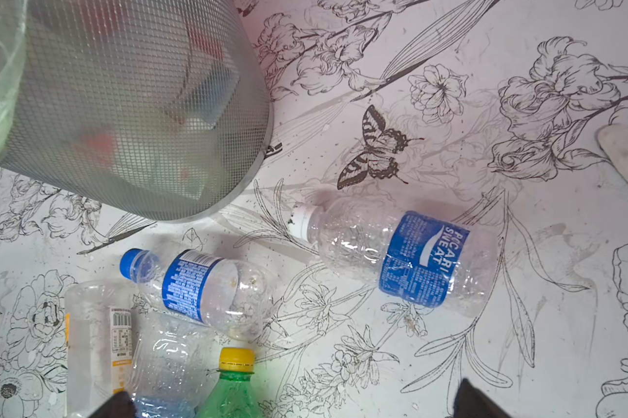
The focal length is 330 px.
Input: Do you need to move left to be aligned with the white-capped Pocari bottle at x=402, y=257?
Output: No
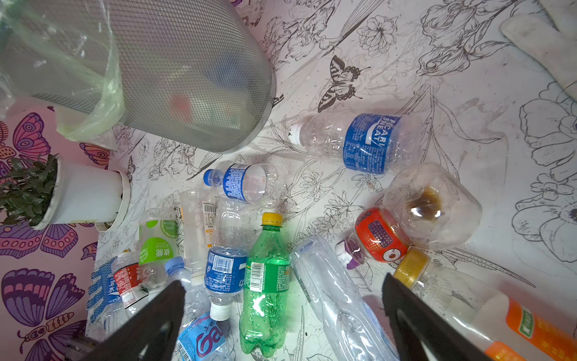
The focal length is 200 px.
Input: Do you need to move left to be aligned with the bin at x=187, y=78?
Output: Yes
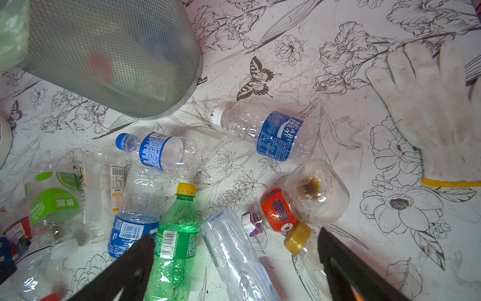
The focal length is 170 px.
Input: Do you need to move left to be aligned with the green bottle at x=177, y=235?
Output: Yes
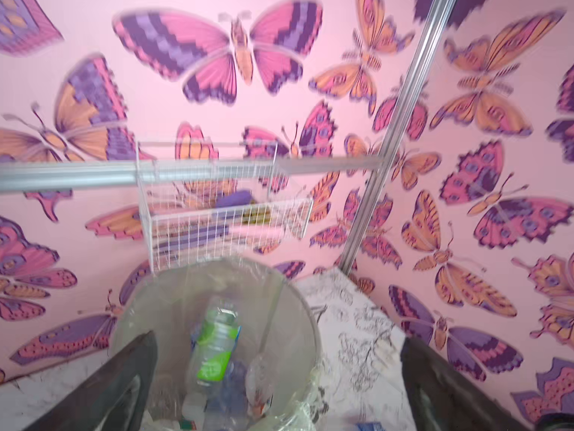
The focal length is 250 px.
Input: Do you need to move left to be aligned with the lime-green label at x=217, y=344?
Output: Yes
